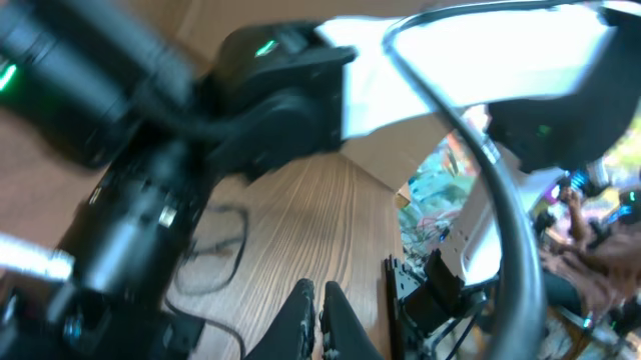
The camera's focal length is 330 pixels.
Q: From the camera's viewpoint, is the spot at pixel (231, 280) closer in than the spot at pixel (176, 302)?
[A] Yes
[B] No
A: B
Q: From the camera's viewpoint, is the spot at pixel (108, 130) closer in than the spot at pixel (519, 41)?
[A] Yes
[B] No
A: A
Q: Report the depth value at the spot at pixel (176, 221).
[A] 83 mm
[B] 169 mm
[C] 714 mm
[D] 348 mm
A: B
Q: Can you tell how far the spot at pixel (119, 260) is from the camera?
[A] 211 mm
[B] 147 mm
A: B
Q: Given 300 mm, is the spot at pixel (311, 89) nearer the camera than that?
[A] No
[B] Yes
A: B
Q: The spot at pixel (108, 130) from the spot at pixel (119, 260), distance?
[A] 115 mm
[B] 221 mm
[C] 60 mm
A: C
